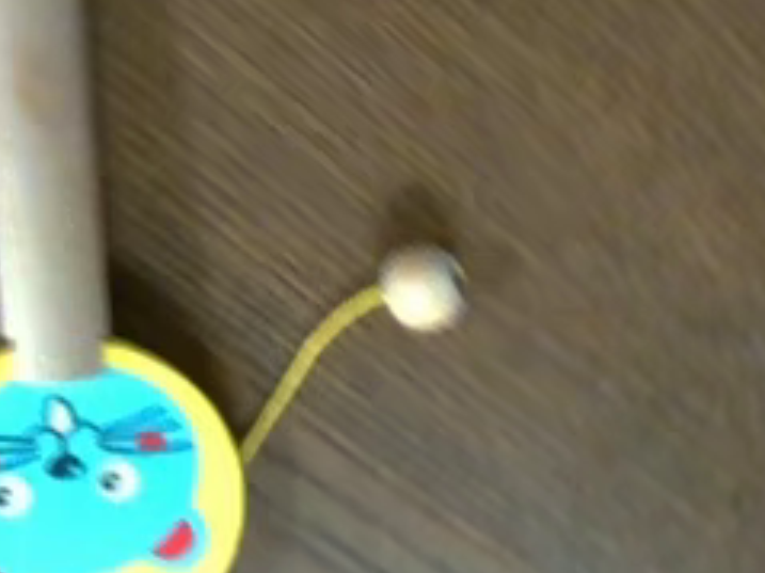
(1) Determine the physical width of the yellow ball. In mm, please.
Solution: 12 mm.
